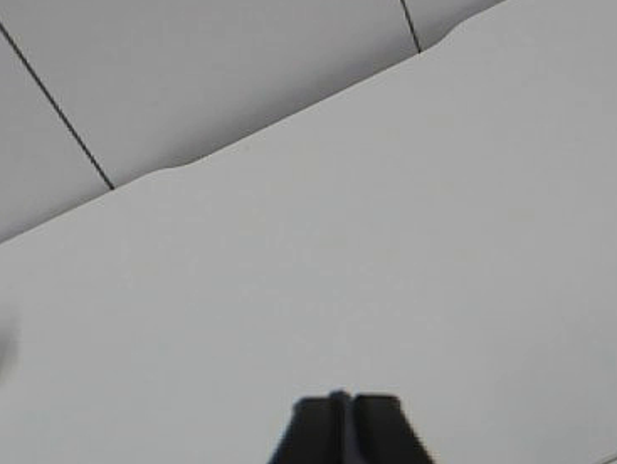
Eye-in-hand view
the surface at <523, 459> range from camera - 0.504 m.
nearer to lens (the surface at <281, 421> / the surface at <353, 108>) - The surface at <281, 421>.
camera range to the surface at <515, 98> - 0.814 m.
the surface at <288, 167> depth value - 0.879 m.
